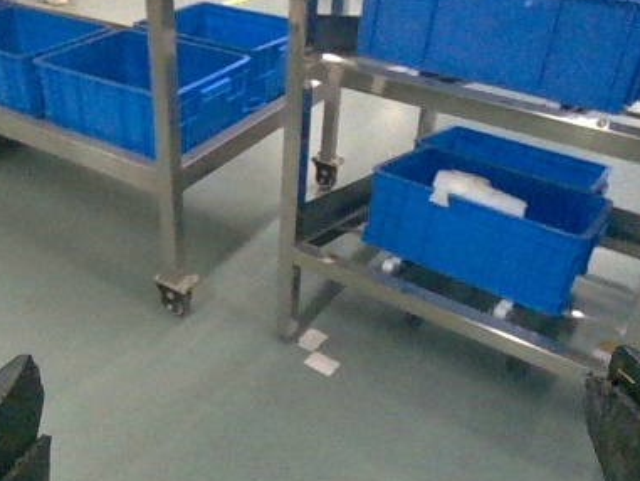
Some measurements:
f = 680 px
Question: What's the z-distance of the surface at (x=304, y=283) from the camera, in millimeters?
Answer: ~1746 millimeters

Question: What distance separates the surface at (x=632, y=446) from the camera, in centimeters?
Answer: ~9.8 centimeters

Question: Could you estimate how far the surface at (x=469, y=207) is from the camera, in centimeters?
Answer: ~131.0 centimeters

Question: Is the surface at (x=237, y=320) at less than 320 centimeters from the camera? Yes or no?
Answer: yes

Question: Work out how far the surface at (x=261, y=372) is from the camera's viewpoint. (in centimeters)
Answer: ~147.9 centimeters

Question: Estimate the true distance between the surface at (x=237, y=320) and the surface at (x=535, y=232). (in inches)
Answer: ~27.9 inches

